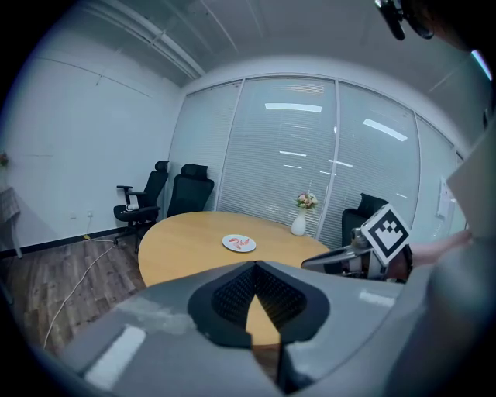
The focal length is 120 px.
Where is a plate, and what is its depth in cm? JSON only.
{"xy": [230, 246], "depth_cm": 46.7}
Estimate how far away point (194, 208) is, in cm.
116.4
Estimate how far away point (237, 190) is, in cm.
119.2
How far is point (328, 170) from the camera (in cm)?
87.9
